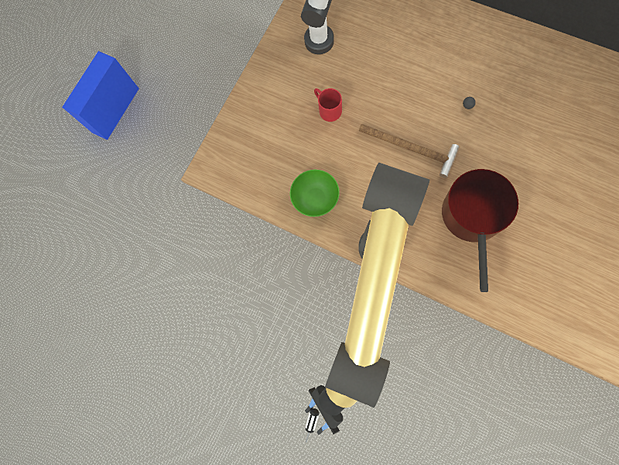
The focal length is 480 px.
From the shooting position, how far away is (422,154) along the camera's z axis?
5.068ft

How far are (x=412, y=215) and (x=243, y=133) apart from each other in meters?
0.895

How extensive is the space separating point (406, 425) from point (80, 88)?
6.598 feet

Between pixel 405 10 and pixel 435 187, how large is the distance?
2.179 ft

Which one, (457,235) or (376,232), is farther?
(457,235)

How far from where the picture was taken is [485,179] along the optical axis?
1.471m

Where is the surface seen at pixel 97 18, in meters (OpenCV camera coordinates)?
(-1.125, -1.133, 2.526)

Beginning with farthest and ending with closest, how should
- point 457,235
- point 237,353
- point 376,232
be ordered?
point 237,353 > point 457,235 > point 376,232

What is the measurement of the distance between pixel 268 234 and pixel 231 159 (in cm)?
62.8

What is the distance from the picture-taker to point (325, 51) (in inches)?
65.44

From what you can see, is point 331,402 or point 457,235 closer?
point 331,402

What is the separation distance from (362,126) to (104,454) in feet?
5.572

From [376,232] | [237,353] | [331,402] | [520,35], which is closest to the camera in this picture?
[376,232]

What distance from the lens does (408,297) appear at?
2062 millimetres

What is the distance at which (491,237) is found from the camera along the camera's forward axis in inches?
58.20

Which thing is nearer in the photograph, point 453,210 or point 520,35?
point 453,210

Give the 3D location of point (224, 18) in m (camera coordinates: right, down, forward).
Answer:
(-0.438, -1.106, 2.467)

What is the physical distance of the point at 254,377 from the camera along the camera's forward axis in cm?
203.0

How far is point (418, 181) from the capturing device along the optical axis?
897mm

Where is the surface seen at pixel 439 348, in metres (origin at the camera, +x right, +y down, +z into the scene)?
(0.544, 0.486, 2.002)

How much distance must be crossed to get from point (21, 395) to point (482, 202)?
206.0cm

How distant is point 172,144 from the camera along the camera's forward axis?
91.28 inches

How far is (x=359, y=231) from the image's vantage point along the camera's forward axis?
1.515 m
